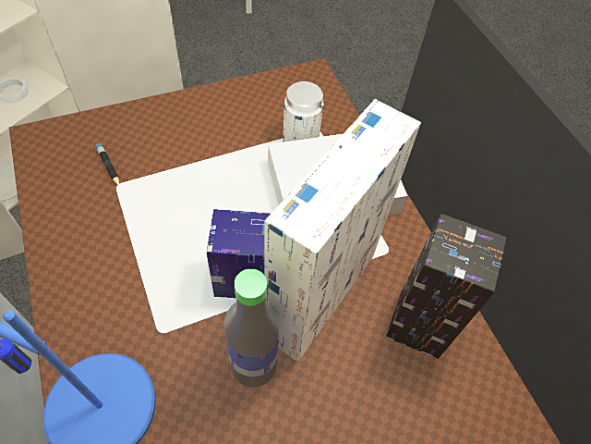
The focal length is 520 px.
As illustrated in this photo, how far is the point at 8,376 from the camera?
115.1 cm

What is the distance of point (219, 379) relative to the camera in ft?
2.177

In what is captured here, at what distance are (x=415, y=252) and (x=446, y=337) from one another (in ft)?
0.571

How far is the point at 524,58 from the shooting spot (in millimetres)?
2417

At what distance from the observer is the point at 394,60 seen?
236.1 cm

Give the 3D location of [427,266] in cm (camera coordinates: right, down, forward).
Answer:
(13.5, 4.6, 53.8)

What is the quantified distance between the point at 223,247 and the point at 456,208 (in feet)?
2.259

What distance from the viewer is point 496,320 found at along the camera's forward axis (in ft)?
3.691

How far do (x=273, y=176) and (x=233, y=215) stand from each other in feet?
0.598

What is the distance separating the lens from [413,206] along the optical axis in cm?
83.0

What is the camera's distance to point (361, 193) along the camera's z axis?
48.1cm

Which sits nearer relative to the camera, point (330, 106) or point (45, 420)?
point (45, 420)

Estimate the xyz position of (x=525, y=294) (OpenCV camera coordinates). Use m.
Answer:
(0.443, 0.139, 1.003)

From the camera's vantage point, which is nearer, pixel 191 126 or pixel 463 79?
pixel 191 126

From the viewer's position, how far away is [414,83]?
1.172 metres

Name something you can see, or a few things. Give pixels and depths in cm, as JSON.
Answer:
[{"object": "bottle", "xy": [252, 331], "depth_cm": 52.9}, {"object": "box", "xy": [333, 223], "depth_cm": 46.1}]

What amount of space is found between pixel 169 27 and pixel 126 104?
74.9 centimetres

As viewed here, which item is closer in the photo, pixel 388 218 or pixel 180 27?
pixel 388 218
